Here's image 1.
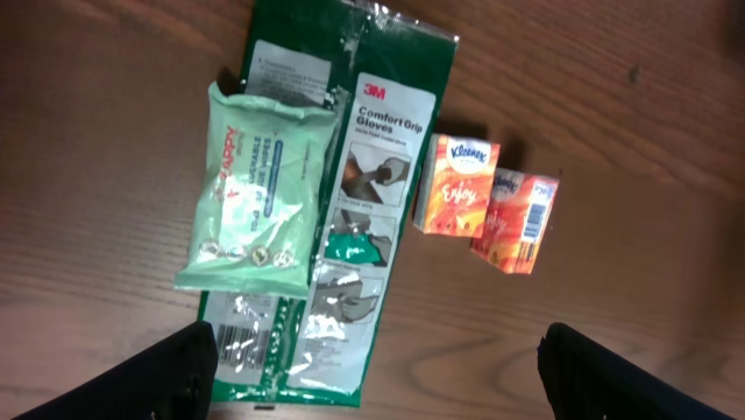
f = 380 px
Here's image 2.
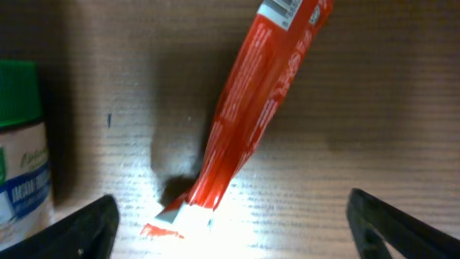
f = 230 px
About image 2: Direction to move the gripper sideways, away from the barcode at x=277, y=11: left.
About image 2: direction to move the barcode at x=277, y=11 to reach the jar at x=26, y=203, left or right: left
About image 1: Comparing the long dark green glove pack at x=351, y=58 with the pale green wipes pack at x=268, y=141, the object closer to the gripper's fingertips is the pale green wipes pack.
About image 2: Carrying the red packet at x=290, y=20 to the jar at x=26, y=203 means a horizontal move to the left in the frame.
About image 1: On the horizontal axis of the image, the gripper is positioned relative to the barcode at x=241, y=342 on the right.
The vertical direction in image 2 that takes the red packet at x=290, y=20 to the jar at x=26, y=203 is down.
